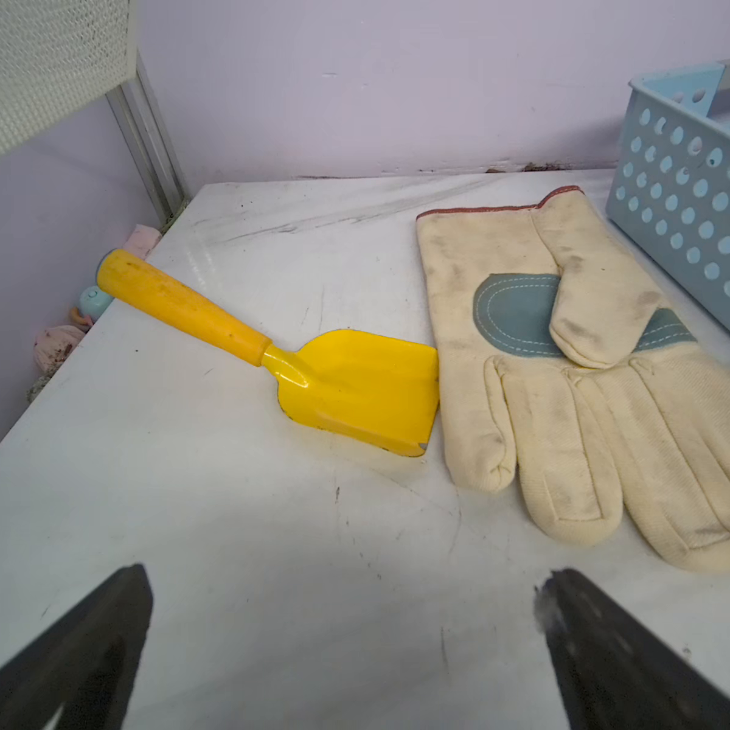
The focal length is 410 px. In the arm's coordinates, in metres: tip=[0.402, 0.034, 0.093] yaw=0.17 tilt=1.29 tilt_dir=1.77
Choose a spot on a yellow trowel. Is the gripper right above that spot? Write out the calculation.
Yellow trowel: at (359, 381)
Going straight down, the gripper lands at: (375, 675)
Error right in the picture ≈ -0.002 m
Error up in the picture ≈ 0.120 m
Picture right, in the arm's axes = (cos(yaw), sin(yaw)) = (cos(0.17), sin(0.17)) = (0.986, 0.169)
Picture up, in the arm's axes = (-sin(yaw), cos(yaw)) = (-0.169, 0.986)
Move = error right × picture right + error up × picture up = -0.002 × (0.986, 0.169) + 0.120 × (-0.169, 0.986) = (-0.022, 0.118) m
Goal = tip + move = (0.402, 0.034) + (-0.022, 0.118) = (0.380, 0.152) m
Length of the move = √((-0.022)² + 0.118²) = 0.120 m
Lined up (within 0.02 m)? 0.120 ≥ 0.02, so no
